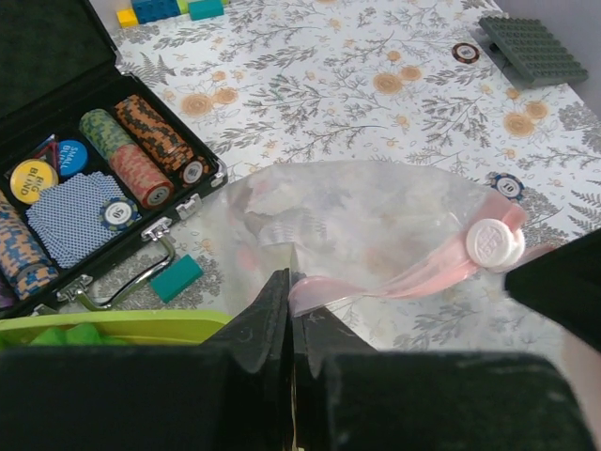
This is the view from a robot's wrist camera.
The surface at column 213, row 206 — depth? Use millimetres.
467 mm
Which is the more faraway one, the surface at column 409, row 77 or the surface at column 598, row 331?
the surface at column 409, row 77
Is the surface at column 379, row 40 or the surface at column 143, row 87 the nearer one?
the surface at column 143, row 87
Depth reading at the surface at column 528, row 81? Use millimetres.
575 mm
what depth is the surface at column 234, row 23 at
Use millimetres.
606 mm
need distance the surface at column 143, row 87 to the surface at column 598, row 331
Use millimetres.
503 mm
